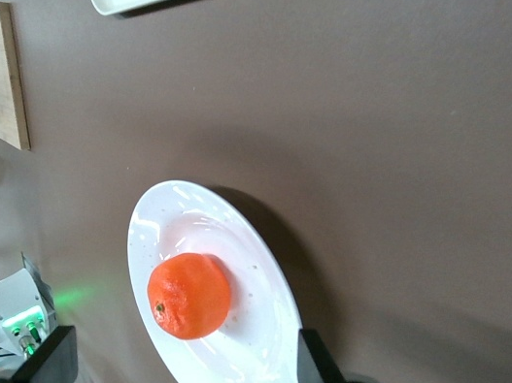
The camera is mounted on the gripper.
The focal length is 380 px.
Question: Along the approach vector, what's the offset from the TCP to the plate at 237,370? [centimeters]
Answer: Still 16.5 cm.

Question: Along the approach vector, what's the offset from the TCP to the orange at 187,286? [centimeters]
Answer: Still 13.7 cm.

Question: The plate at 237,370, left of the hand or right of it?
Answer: I'd say right.

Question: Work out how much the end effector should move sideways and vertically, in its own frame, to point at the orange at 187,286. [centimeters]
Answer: Move 1.0 cm left and 2.6 cm down.

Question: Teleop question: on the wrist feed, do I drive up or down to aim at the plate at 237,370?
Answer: Down in the wrist-cam view.

